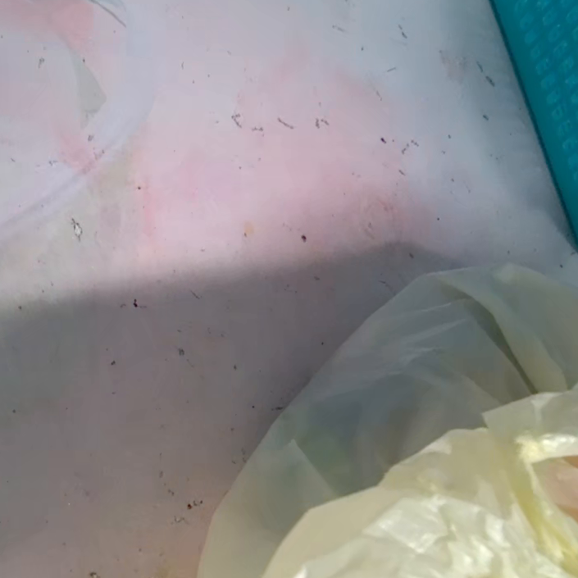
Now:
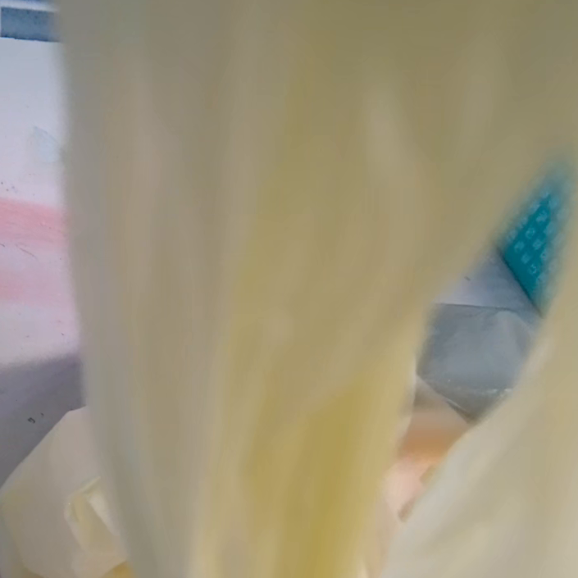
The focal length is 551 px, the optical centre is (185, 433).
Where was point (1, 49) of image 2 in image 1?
out of view
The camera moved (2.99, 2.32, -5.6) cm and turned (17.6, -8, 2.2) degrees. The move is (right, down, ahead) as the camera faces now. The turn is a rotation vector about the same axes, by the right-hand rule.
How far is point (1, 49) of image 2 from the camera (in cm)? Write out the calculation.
Same point in image 1: out of view, so can't triangulate
Estimated depth ≈ 39.6 cm
